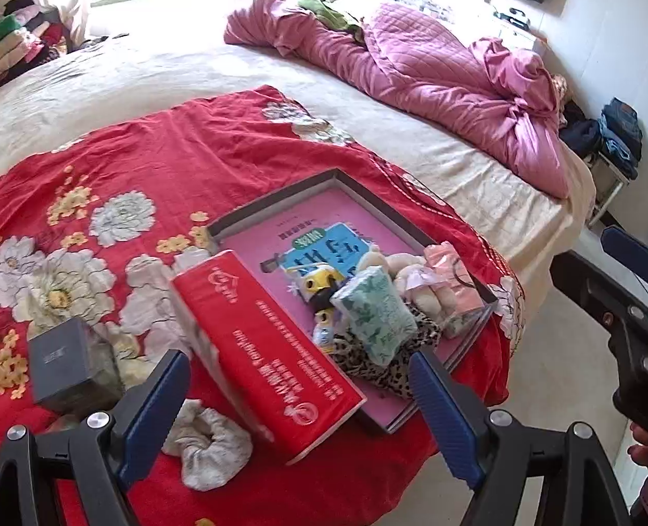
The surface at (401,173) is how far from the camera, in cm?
52.6 cm.
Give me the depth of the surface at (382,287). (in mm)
267 mm.
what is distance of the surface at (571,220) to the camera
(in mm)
590 mm.
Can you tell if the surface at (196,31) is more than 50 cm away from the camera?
Yes.
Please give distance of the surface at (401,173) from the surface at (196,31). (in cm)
129.9 cm.
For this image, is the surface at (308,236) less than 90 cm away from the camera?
Yes.
